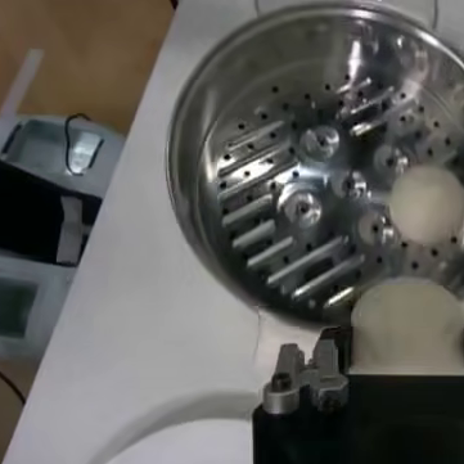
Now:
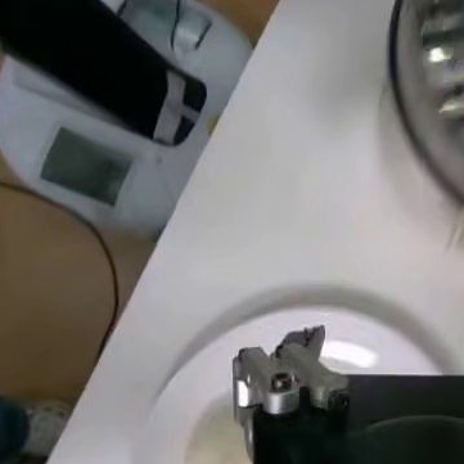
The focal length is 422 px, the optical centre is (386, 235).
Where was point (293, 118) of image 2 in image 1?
[152, 248]
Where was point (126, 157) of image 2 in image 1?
[31, 286]
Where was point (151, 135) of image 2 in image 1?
[53, 260]
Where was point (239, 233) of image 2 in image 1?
[114, 364]
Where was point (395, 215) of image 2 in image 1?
[258, 315]
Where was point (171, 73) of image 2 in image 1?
[66, 198]
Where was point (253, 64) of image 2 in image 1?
[109, 208]
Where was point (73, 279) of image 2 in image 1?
out of view
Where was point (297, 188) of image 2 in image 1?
[164, 310]
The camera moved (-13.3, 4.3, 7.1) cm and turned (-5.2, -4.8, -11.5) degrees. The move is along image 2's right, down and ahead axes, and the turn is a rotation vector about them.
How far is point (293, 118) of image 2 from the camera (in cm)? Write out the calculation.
Match in image 1: (152, 248)
Lens distortion: small
Corrected for the turn = (152, 248) rotated by (5.2, 4.8, 11.5) degrees = (201, 168)
Shift in x = 201 - 293 = -92 px
Pixels from centre = 201 - 386 = -185 px
Depth = (focal length × move right - pixels from centre × move ahead) / shift = (422 × (-13.3) - (-185) × 7.1) / (-92) = (-5612.6 - (-1313.5)) / (-92) = -4299.1 / (-92) = 46.7 cm
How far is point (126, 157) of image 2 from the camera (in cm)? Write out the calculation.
Match in image 1: (31, 286)
Lens distortion: too large to triangulate
Estimated depth ≈ 90.4 cm
